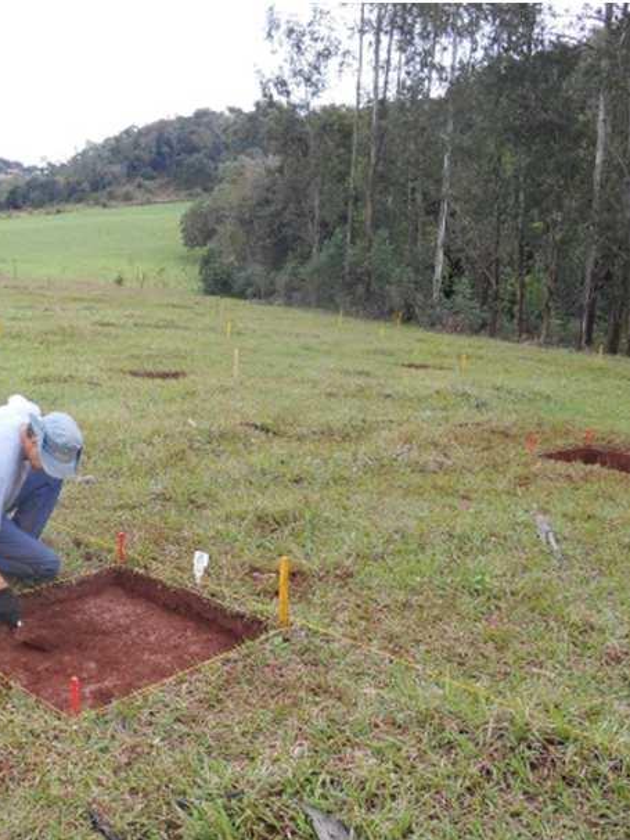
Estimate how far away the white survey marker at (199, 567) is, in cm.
439.3
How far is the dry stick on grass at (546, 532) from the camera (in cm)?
518.4
